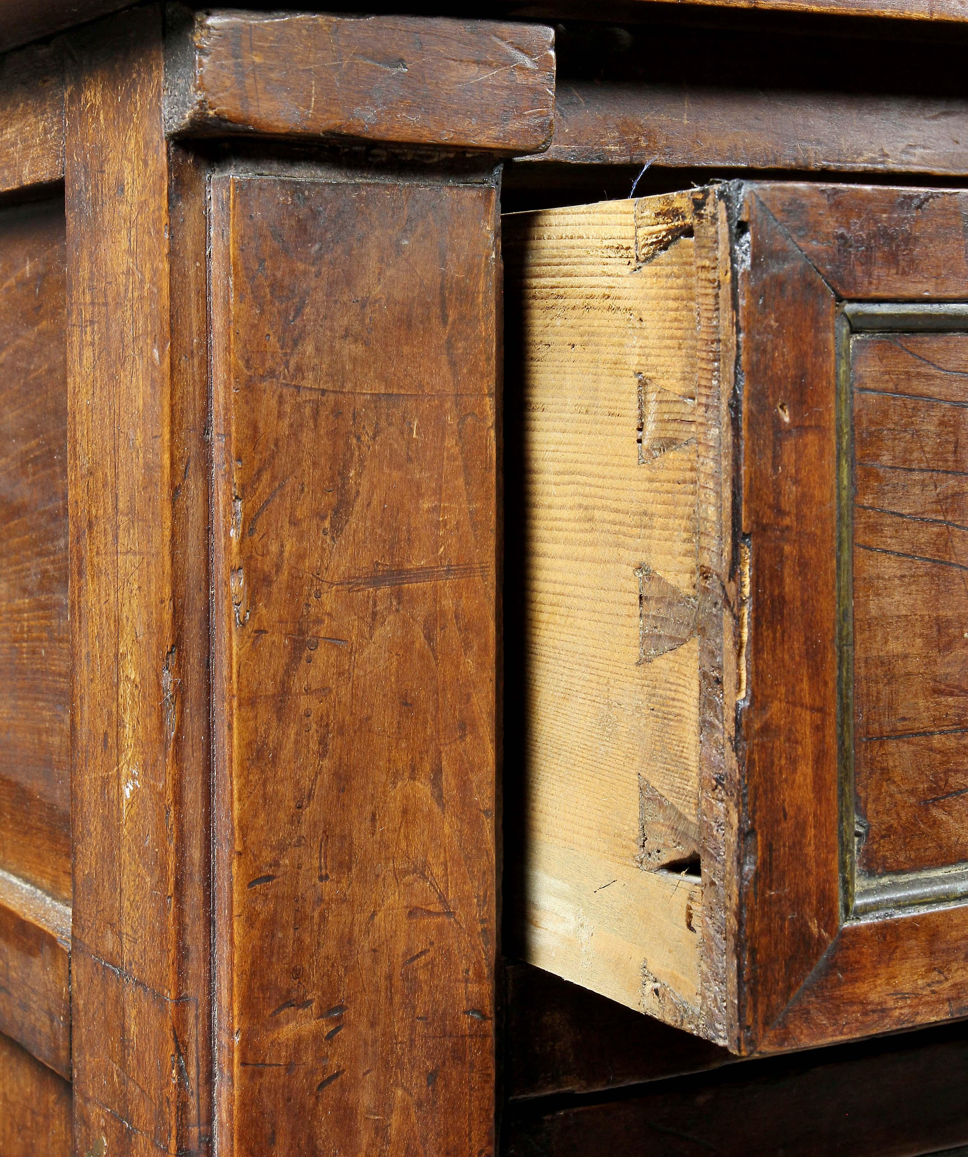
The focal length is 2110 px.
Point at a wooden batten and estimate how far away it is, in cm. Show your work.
Pixel: (364, 81)
Edge pixels: (170, 71), (552, 88)
Apparent size = √((552 − 170)² + (88 − 71)²) = 382 px
Real size ≈ 8.7 cm
Depth = focal length × real size ÷ apparent size = 2110 × 8.7 ÷ 382 = 48.1 cm
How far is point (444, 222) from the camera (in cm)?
49.4
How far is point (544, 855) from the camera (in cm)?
51.9
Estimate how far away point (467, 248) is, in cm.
49.6
